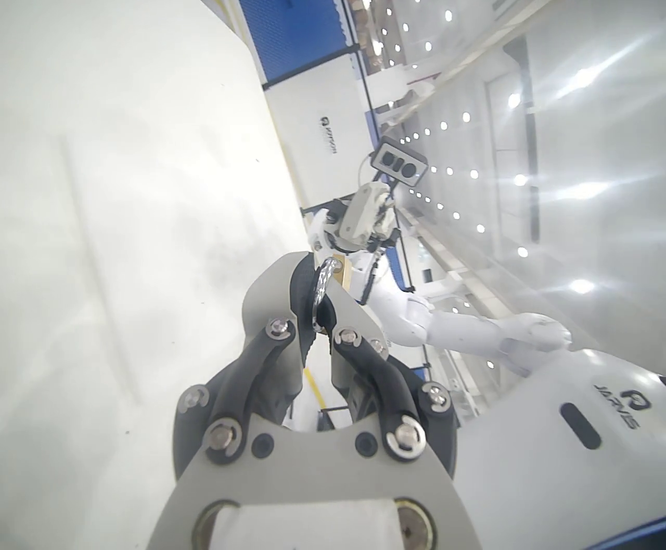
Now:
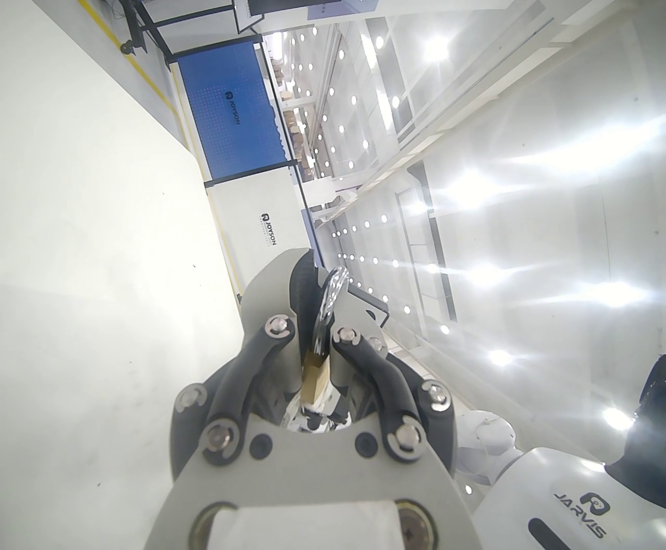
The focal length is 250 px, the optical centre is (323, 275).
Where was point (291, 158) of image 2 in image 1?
[353, 43]
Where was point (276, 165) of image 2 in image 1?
[335, 54]
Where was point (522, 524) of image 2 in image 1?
[554, 406]
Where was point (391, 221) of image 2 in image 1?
[475, 120]
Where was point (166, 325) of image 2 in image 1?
[238, 205]
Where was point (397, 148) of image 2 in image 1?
[492, 18]
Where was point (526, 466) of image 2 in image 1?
[573, 362]
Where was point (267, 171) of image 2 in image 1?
[325, 62]
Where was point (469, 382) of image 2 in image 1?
[539, 308]
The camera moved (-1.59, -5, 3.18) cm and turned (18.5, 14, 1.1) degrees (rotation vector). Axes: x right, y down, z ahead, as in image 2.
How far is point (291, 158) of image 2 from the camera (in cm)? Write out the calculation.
In image 1: (353, 43)
Lens distortion: too large to triangulate
Depth by eye ≈ 307.1 cm
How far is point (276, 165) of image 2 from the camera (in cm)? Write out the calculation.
In image 1: (335, 54)
Lens distortion: too large to triangulate
Depth by eye ≈ 306.2 cm
